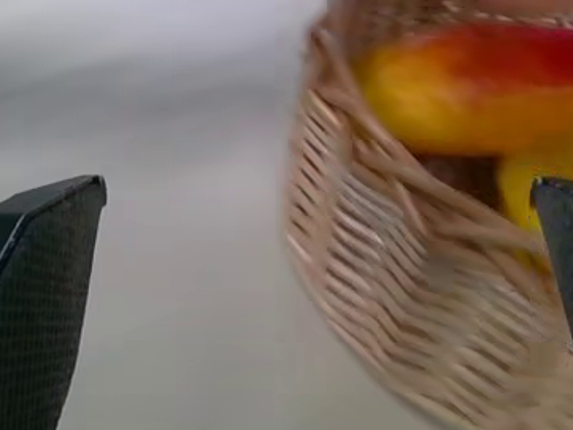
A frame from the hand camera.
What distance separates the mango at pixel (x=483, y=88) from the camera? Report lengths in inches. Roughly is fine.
9 in
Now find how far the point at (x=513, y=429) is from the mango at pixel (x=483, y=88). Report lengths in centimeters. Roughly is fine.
11 cm
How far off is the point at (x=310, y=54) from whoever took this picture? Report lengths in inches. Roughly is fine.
8 in
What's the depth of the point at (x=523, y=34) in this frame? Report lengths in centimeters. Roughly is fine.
23 cm
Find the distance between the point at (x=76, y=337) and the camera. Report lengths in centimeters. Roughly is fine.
9 cm
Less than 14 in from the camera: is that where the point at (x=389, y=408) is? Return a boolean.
true
